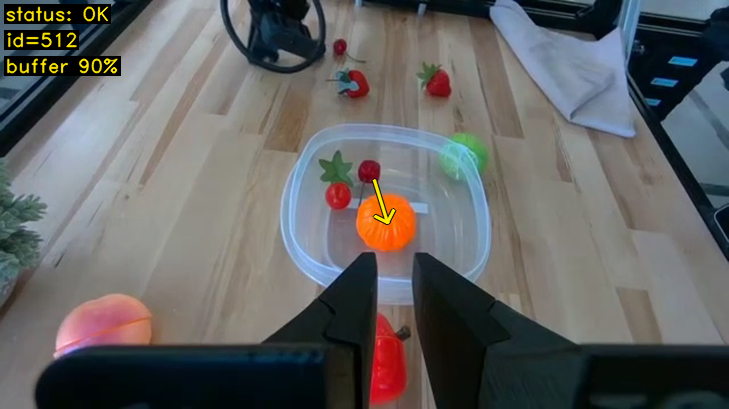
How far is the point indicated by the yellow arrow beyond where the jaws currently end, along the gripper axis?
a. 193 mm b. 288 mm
a
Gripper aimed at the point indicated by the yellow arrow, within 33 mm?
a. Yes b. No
b
